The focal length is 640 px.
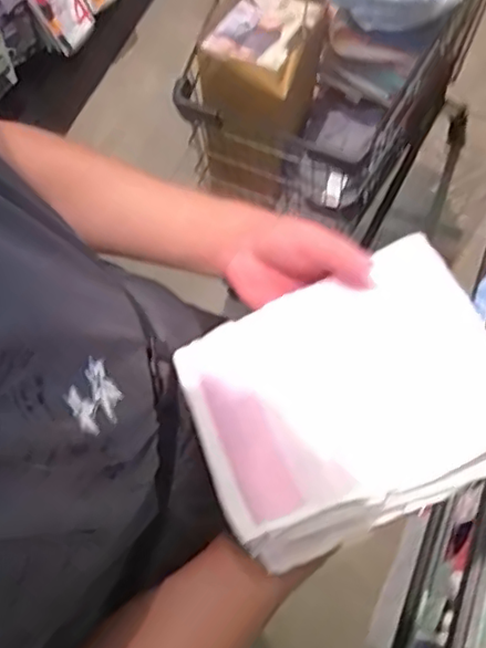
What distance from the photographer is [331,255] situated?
0.442 m

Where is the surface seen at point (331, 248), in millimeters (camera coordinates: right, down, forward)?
(61, -53, 440)

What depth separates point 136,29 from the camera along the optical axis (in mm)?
2055

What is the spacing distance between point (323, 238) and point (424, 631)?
599 mm

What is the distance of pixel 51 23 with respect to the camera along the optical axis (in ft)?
5.301

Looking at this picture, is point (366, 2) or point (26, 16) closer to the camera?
point (366, 2)

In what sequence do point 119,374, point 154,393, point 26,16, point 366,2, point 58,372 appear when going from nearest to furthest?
point 58,372 → point 119,374 → point 154,393 → point 366,2 → point 26,16

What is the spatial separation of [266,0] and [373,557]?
109.1cm

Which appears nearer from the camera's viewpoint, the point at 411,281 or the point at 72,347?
the point at 72,347

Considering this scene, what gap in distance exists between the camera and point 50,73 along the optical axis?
167.4 centimetres

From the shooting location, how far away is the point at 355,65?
1.127 m

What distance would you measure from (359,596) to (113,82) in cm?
168.9

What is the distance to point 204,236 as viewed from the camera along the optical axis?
19.51 inches

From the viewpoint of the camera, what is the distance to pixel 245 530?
15.07 inches

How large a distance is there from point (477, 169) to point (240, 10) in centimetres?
97.9

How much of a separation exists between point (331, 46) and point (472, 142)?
0.831m

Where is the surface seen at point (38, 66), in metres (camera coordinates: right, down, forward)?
(-0.539, -0.678, 1.655)

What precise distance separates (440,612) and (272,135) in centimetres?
68.1

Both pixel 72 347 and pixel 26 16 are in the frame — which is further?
pixel 26 16

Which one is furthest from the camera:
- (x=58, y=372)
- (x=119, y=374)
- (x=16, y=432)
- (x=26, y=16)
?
(x=26, y=16)

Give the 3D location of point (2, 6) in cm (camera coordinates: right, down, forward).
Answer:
(-55.6, -73.7, 145.1)

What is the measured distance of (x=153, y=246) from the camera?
505 mm

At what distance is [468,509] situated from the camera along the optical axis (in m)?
0.790
